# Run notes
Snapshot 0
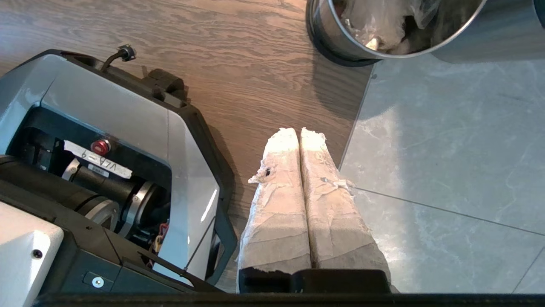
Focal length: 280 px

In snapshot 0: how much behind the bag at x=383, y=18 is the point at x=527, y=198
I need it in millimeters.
249
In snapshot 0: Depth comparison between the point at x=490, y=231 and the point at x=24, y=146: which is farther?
point at x=490, y=231
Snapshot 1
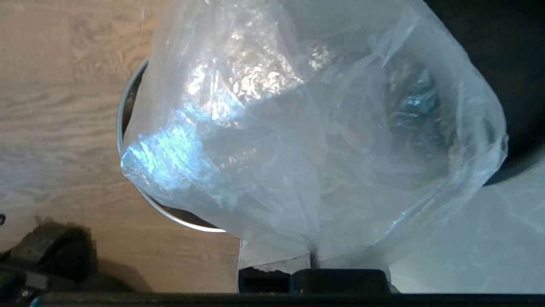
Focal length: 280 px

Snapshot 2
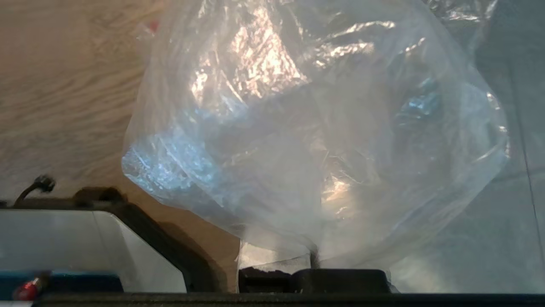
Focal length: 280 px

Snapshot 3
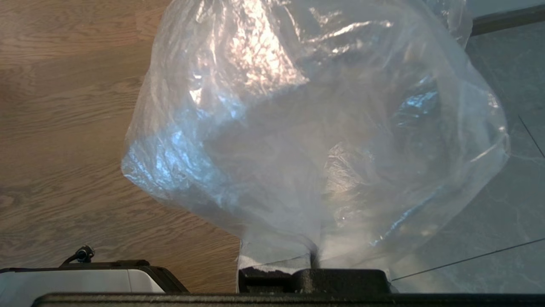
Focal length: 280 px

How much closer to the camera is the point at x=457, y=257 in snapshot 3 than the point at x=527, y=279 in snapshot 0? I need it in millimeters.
141
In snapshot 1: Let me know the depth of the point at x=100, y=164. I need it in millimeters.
581
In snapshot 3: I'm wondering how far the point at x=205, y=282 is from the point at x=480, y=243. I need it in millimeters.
674
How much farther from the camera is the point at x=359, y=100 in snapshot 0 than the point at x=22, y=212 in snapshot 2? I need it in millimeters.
265
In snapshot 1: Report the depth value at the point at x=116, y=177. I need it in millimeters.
583
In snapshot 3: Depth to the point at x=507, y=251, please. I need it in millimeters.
653
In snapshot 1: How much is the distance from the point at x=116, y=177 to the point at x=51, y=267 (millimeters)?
191
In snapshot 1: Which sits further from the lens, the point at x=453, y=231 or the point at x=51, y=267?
point at x=453, y=231
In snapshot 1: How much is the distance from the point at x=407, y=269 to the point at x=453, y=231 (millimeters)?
133
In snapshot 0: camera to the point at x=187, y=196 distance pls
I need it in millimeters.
511
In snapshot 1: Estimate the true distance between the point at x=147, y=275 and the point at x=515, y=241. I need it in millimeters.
848
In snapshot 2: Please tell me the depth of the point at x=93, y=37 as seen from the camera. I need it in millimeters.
651
